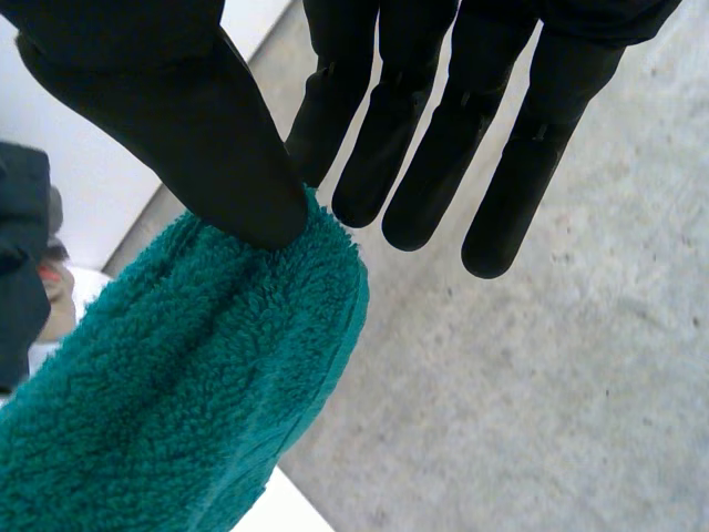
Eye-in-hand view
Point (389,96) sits thirteen centimetres from the camera.
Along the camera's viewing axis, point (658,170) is sixty-two centimetres out.
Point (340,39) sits twelve centimetres from the camera.
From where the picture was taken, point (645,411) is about fifty-nine centimetres away.
